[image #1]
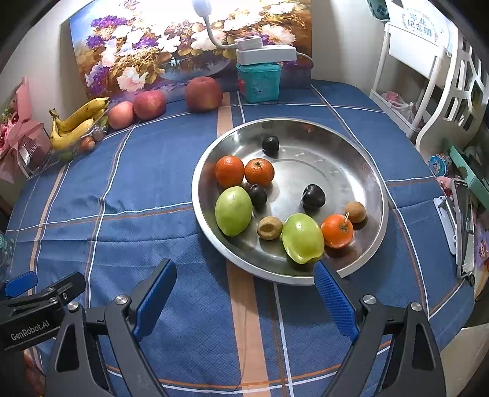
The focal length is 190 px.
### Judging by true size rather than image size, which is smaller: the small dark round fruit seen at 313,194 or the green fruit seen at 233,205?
the small dark round fruit

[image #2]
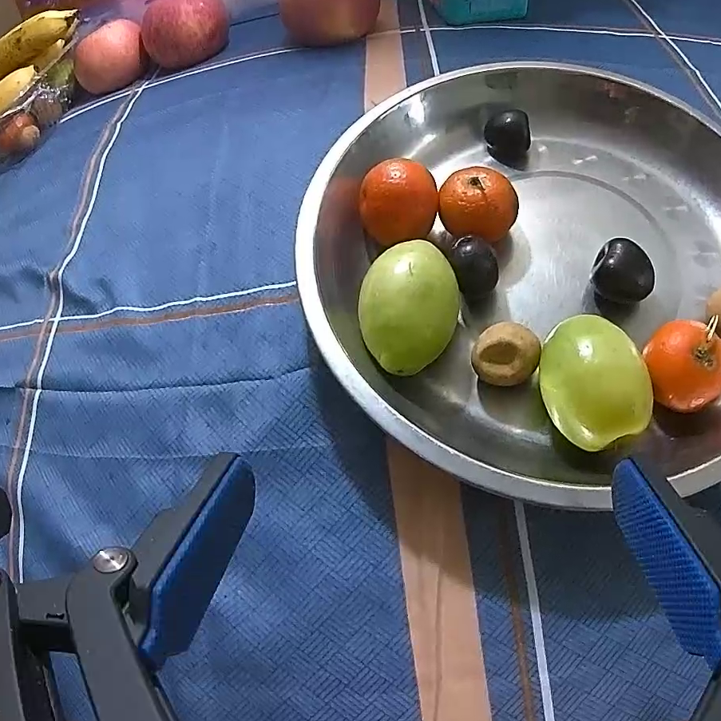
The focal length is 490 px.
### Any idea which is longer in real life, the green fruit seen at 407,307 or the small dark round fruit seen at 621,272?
the green fruit

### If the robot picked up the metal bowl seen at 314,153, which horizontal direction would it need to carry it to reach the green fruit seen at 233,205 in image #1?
left

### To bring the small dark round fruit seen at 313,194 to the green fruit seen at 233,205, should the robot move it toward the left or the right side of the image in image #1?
left

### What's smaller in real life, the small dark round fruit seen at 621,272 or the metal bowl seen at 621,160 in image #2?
the small dark round fruit

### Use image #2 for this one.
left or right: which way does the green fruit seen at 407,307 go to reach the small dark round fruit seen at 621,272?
right

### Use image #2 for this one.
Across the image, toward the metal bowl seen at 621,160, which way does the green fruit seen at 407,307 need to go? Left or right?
right

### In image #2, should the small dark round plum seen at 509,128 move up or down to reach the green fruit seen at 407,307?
down

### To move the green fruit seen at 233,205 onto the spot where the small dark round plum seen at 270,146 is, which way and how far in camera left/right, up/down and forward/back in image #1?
1.9 in to the right; 3.4 in up; 2.8 in forward

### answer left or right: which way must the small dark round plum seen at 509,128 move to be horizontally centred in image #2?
left

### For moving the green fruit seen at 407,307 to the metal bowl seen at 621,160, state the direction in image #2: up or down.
up

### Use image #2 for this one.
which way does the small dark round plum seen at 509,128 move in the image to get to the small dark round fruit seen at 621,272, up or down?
down

